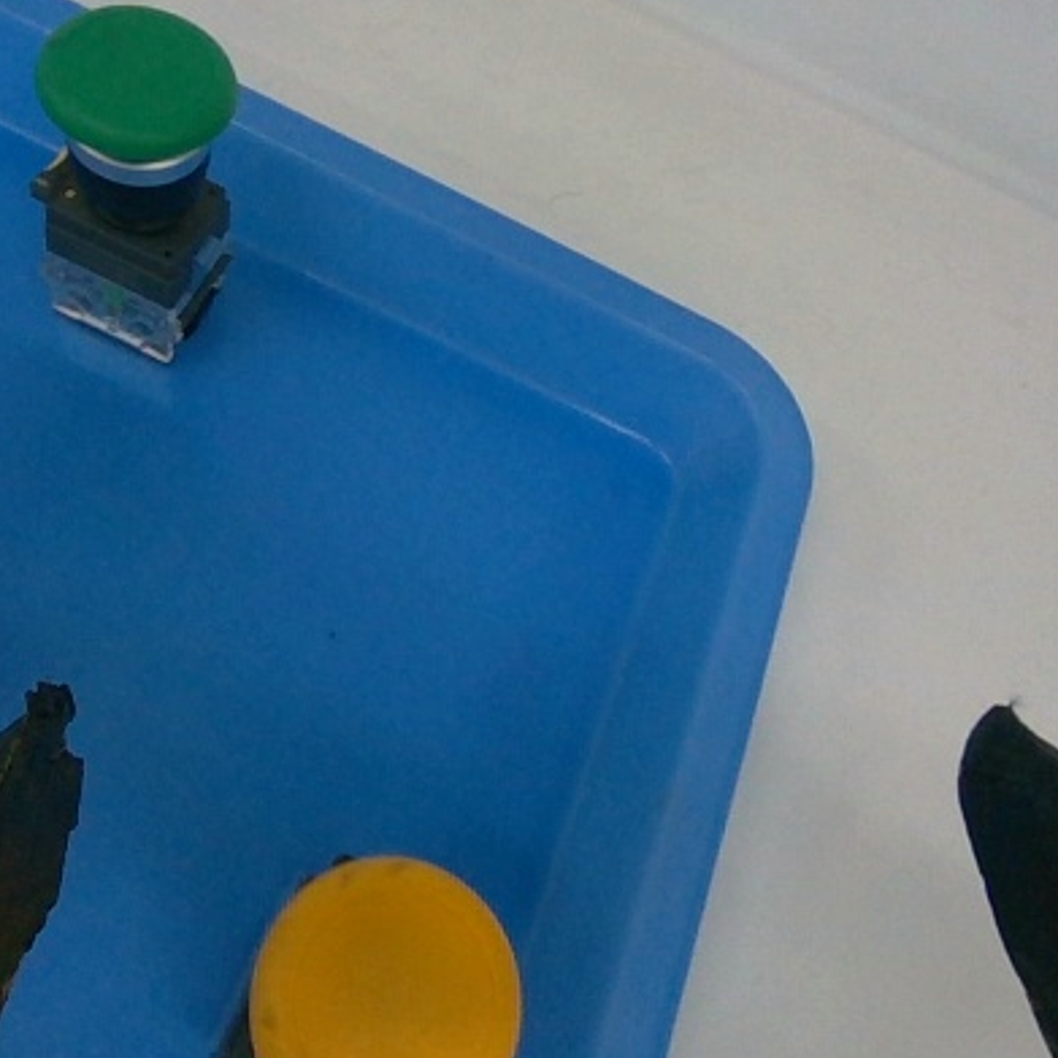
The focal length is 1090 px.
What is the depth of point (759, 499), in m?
0.26
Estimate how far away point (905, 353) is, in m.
0.34
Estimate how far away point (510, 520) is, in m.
0.27
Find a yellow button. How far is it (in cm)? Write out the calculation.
Location: (382, 997)
Opposite edges: (259, 954), (515, 1055)
Size in the image = sqrt((515 - 259)^2 + (1055 - 954)^2) = 275 px
Physical size: about 3.8 cm
Depth = focal length * physical size / size in the image = 1090 * 3.8 / 275 = 15.1 cm
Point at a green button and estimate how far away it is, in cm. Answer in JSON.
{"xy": [136, 85], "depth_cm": 20.6}
